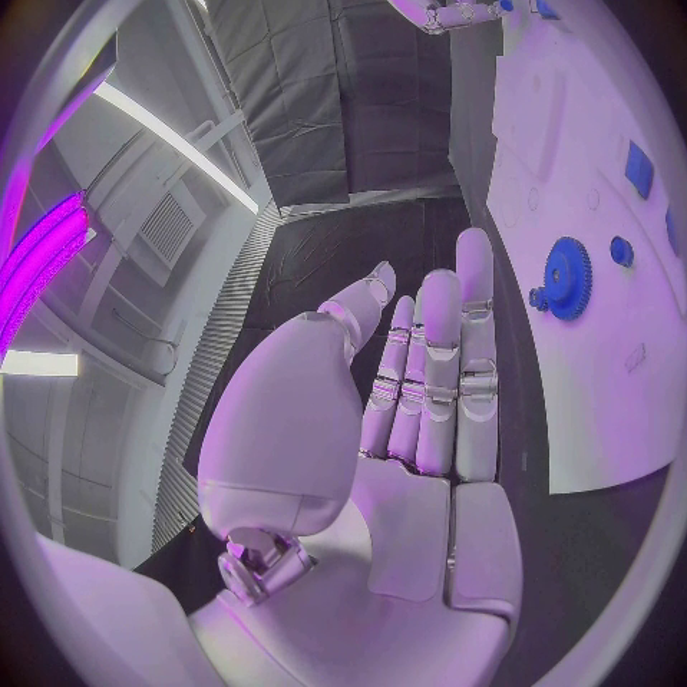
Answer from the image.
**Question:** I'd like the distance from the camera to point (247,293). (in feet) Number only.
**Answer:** 4.1

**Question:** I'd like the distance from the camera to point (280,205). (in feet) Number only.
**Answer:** 4.5

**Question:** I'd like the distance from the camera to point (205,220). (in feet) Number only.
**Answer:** 5.7

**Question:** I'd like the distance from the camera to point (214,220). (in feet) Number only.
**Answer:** 5.8

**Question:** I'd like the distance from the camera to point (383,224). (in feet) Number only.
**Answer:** 3.4

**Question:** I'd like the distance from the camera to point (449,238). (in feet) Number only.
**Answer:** 2.6

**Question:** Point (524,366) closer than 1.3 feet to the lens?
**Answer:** yes

